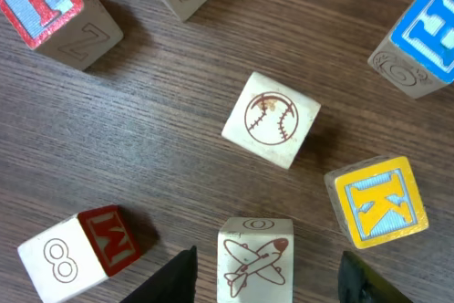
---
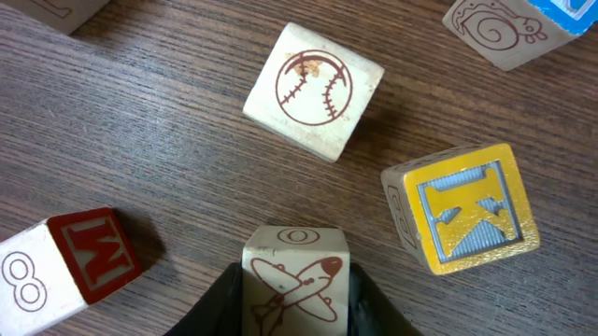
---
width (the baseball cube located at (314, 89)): 3.0 centimetres.
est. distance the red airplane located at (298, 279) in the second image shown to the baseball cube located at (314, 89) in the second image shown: 5.2 centimetres.
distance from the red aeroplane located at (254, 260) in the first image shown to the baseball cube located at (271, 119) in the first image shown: 5.5 centimetres.
